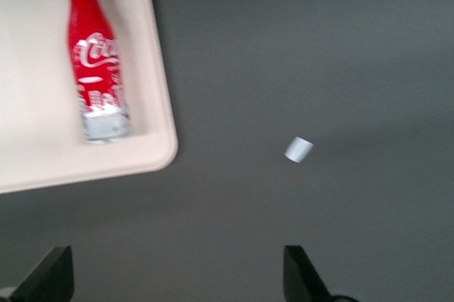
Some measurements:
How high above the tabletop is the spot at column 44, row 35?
The spot at column 44, row 35 is 0.0 inches above the tabletop.
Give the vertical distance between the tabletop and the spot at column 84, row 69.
Measured up from the tabletop, the spot at column 84, row 69 is at 1.8 inches.
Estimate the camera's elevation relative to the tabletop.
The lens's height over the tabletop is 16.5 inches.
